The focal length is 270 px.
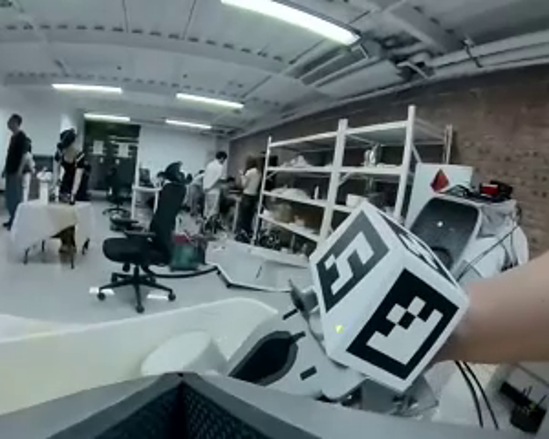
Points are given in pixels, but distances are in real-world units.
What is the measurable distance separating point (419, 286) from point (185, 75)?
4908mm

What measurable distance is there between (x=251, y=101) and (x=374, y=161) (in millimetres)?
2943

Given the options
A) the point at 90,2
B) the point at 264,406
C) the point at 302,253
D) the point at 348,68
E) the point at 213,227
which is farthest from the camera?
the point at 213,227

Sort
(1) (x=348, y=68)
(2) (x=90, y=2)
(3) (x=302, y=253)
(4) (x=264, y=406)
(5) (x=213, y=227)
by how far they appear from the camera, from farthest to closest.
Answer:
(5) (x=213, y=227), (3) (x=302, y=253), (1) (x=348, y=68), (2) (x=90, y=2), (4) (x=264, y=406)

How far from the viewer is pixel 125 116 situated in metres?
4.208

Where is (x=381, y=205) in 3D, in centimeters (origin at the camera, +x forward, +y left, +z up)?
(307.5, -114.1, 15.0)

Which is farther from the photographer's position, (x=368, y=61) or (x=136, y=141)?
(x=136, y=141)

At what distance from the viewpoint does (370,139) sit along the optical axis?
324.2cm

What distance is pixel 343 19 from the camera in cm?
258.4

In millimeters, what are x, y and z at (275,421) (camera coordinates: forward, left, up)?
(67, -4, -55)

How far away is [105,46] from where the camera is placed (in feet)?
9.181

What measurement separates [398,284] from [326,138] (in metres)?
3.521

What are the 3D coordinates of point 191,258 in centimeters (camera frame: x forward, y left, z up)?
(300.4, 91.9, -44.6)

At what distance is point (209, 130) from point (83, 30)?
107.36 inches

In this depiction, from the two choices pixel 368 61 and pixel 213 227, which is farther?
pixel 213 227

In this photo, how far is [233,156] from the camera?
5.096 metres

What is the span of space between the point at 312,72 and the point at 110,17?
8.287 ft

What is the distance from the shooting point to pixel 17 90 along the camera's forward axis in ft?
10.603

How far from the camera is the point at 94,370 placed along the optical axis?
0.673ft

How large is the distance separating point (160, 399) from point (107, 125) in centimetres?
522.9

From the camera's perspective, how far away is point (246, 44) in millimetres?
3267

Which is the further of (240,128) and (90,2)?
(240,128)

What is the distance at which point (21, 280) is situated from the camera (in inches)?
65.48
